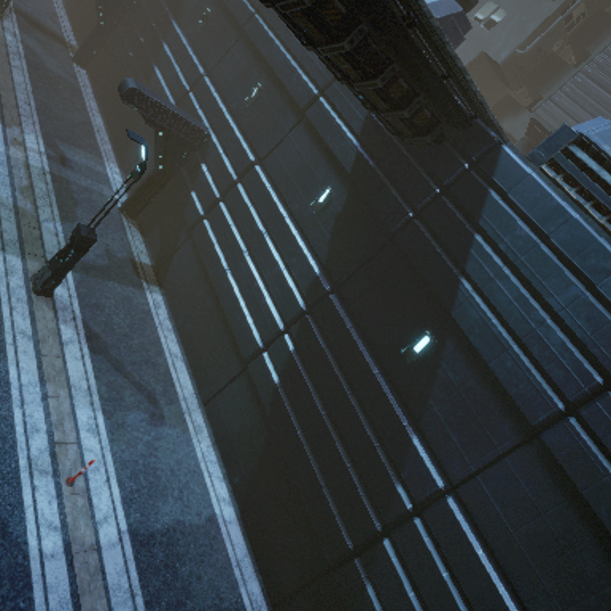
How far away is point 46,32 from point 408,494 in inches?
1142

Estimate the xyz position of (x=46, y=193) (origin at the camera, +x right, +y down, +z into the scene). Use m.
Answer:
(-9.06, -4.02, 18.04)

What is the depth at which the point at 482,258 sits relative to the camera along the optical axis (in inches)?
472

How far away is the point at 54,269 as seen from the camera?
14.3 metres

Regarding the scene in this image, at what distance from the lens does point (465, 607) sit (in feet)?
35.9

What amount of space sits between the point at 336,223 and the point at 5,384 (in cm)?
944

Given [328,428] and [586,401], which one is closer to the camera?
[586,401]

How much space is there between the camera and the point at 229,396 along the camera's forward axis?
53.4 ft

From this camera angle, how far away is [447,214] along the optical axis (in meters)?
12.8

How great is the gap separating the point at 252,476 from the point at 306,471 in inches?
82.7

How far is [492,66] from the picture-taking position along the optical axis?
2806 centimetres

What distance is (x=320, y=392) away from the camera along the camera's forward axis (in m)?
14.1

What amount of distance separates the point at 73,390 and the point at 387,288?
8.64 meters

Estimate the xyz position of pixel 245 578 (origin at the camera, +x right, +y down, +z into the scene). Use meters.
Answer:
(-1.51, 7.02, 13.89)

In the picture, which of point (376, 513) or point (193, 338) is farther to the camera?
point (193, 338)

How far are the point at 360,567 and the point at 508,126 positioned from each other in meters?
23.8

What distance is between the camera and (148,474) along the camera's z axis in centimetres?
1371

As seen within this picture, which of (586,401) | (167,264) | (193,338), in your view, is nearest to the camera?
(586,401)

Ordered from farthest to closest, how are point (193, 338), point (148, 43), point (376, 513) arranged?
point (148, 43) → point (193, 338) → point (376, 513)

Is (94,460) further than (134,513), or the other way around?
(134,513)

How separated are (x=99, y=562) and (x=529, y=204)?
486 inches

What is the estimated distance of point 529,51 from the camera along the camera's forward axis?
26.7 metres

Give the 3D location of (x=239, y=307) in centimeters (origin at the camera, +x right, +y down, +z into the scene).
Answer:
(-209, 1, 1652)
